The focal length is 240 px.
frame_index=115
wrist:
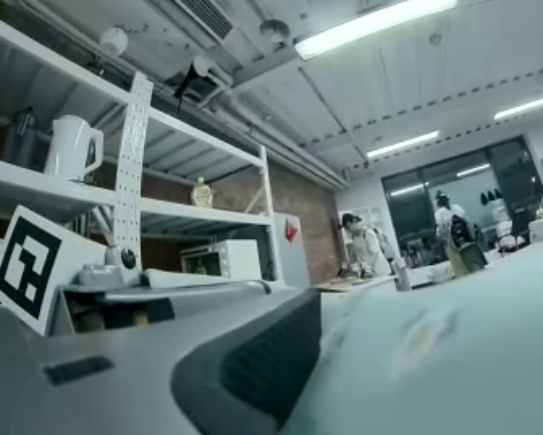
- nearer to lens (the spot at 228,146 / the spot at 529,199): spot at 228,146
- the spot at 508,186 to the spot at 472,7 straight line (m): 3.57
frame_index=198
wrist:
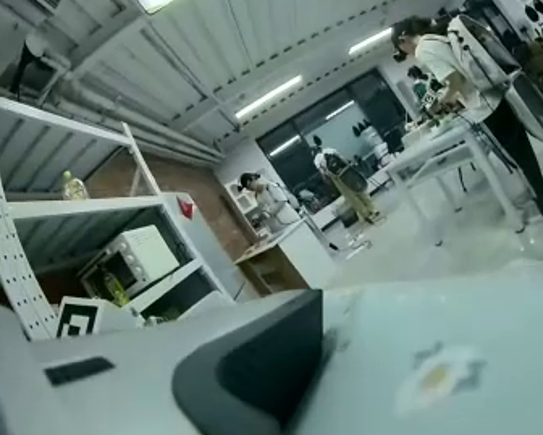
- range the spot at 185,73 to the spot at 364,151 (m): 3.04
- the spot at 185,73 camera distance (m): 2.63
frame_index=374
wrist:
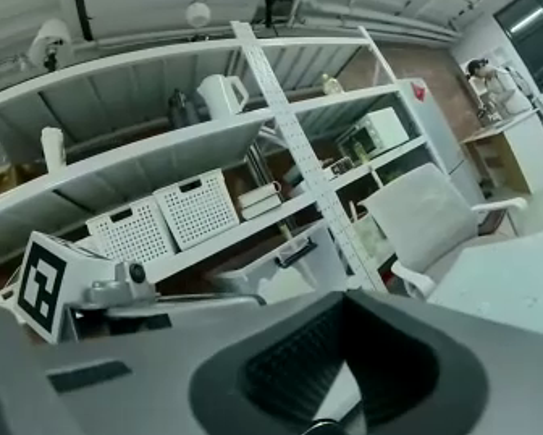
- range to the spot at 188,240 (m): 0.87
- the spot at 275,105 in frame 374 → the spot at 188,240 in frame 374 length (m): 0.68
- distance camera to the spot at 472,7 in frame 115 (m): 1.13
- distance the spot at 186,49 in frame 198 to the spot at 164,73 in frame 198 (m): 0.39
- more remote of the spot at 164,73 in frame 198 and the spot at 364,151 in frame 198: spot at 364,151 in frame 198
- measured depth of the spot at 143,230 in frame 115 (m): 1.56
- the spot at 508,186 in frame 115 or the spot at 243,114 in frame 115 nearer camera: spot at 243,114 in frame 115
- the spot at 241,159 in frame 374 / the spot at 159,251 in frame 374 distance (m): 0.89
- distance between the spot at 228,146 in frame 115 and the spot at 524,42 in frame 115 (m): 3.46
